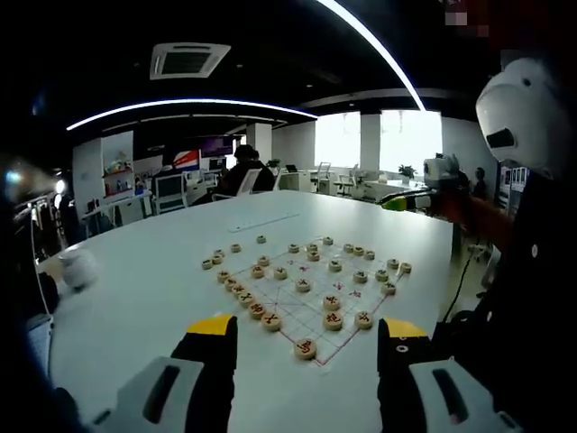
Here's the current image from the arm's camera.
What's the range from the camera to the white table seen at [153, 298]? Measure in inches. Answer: around 10.1 in
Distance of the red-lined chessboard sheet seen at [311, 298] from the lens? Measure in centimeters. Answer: around 29.6 cm
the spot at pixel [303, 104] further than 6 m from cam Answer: no
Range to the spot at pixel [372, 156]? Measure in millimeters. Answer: around 4274 mm
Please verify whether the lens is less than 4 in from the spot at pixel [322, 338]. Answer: no
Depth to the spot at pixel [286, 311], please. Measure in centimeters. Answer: around 26.6 cm
